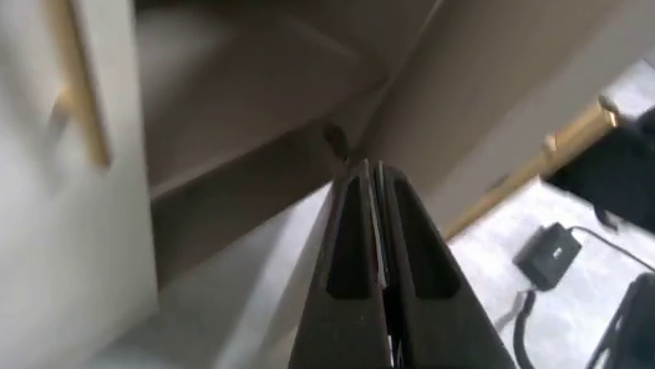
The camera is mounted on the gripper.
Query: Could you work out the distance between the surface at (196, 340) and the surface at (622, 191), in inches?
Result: Approximately 27.4 inches.
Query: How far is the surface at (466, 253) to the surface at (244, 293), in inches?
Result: Approximately 21.7 inches.
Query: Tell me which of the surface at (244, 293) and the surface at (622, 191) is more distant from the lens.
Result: The surface at (244, 293).
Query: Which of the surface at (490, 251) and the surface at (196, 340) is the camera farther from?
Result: The surface at (490, 251).
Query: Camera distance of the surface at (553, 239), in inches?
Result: Approximately 44.7 inches.
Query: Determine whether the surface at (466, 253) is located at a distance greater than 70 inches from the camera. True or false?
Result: False.
